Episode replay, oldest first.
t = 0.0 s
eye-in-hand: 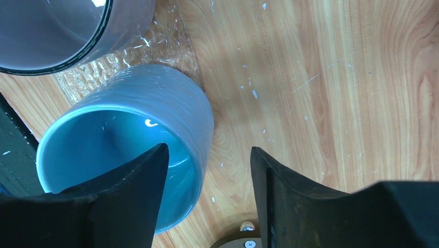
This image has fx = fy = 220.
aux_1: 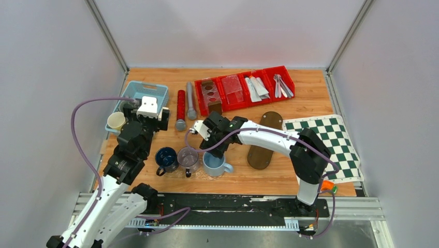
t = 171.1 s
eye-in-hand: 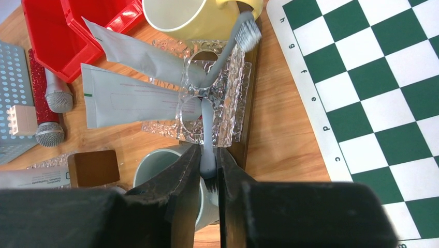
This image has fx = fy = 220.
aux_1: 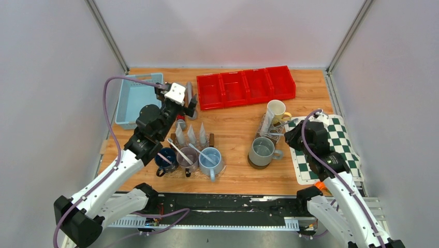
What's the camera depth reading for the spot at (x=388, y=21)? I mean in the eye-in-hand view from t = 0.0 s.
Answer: 17.4 centimetres
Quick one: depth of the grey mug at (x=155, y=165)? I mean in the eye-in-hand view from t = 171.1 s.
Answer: 25.2 centimetres
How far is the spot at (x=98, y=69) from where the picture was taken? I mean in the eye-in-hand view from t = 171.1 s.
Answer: 17.0 centimetres
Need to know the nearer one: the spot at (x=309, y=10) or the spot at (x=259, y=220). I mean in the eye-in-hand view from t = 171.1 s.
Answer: the spot at (x=259, y=220)
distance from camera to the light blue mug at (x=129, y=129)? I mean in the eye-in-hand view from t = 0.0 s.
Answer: 19.6 centimetres
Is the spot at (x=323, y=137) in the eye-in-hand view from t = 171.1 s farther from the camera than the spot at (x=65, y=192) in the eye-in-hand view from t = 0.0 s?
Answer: yes
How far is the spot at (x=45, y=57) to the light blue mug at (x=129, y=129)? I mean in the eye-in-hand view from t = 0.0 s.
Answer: 9.2 centimetres
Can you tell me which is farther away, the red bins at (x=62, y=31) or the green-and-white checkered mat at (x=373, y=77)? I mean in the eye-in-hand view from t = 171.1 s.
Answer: the red bins
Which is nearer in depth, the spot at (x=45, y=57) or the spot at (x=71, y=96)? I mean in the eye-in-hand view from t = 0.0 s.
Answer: the spot at (x=45, y=57)
